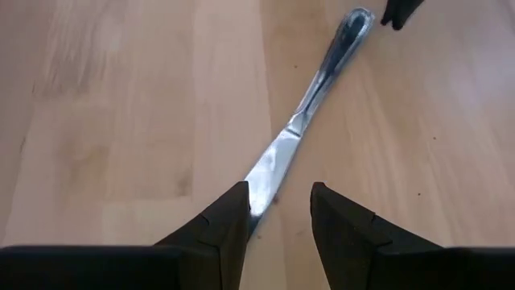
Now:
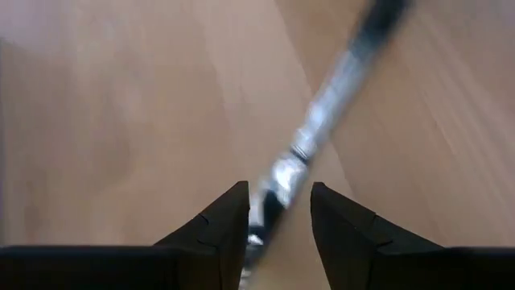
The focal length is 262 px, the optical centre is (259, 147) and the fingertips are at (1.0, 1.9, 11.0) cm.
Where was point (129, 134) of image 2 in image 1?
[105, 72]
